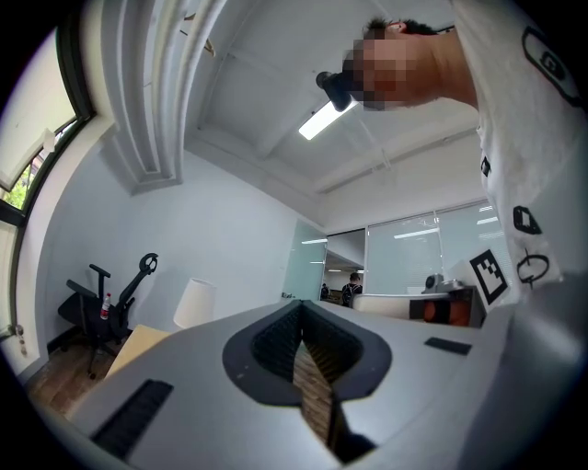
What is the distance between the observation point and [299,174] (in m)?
2.874

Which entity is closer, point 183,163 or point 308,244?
point 183,163

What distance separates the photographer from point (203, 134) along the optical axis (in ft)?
5.617

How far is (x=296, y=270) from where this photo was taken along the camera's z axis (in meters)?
2.286

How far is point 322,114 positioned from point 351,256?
313.0 cm

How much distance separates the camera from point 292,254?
2294 mm

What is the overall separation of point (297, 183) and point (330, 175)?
0.717m

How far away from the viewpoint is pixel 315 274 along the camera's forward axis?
2.514 metres

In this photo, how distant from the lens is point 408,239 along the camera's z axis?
1620 mm

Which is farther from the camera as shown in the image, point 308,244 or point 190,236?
point 308,244

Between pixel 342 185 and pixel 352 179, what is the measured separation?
266 mm

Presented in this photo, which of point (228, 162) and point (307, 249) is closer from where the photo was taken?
point (228, 162)

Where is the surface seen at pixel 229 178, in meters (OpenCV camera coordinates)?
(-0.950, -0.826, 1.856)

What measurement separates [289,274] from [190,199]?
1794 mm

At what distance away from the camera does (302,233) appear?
249.9 centimetres

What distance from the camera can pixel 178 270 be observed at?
1.290m

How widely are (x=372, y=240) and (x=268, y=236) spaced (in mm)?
1653

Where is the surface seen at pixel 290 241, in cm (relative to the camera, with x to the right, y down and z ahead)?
(-6.2, 10.8, 230.9)

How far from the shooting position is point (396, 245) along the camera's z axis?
1.736 meters

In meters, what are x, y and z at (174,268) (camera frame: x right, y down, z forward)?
(-1.352, 0.376, 1.269)

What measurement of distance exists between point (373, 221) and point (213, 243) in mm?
2421
